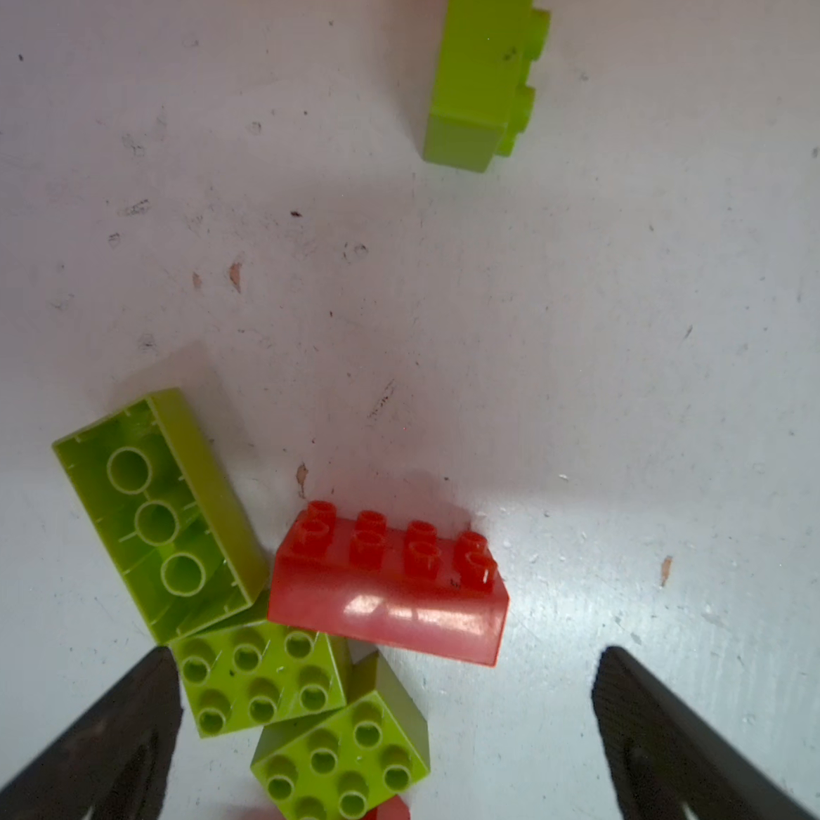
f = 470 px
To put the green lego at (160,502) at the image centre by turning the camera, should the camera turn left or right? Answer: left
Would panning the wrist camera slightly right bring the green lego at (160,502) nearer the image centre? Answer: no
